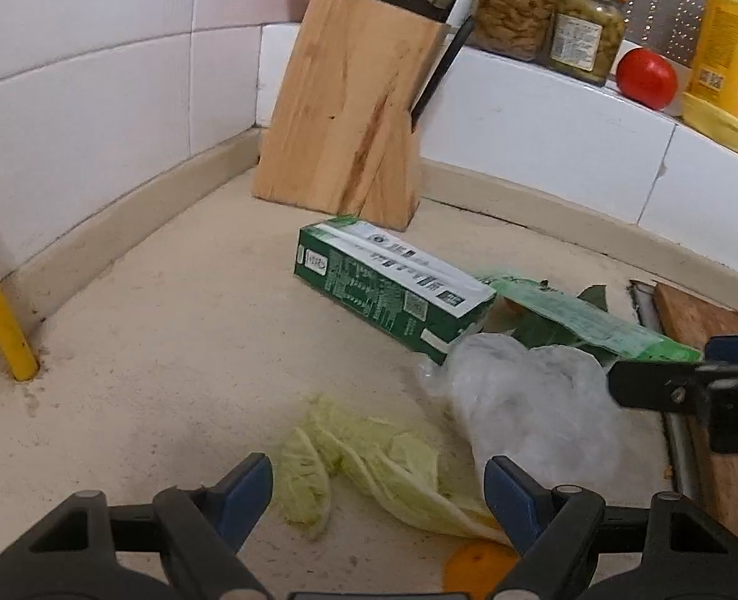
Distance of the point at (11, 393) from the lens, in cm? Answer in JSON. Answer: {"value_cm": 21.8}
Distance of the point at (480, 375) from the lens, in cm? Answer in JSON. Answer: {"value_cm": 21.1}
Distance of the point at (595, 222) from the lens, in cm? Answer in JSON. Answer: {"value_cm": 44.6}
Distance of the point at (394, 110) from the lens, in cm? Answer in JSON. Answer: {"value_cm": 36.3}
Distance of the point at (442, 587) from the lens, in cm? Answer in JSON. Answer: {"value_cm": 17.1}
